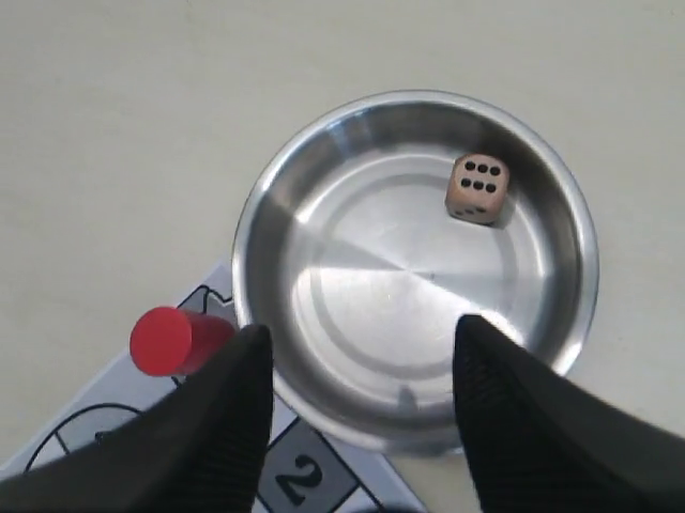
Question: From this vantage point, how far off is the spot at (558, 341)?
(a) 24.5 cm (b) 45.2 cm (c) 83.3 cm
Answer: (a) 24.5 cm

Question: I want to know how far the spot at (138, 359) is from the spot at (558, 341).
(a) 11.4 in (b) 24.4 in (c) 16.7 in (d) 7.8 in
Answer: (d) 7.8 in

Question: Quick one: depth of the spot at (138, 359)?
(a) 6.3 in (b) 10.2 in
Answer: (b) 10.2 in

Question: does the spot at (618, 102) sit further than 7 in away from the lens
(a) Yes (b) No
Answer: (a) Yes

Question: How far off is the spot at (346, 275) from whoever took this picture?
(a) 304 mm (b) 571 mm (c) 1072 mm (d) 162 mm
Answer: (a) 304 mm

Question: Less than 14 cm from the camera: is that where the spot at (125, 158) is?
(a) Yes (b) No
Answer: (b) No

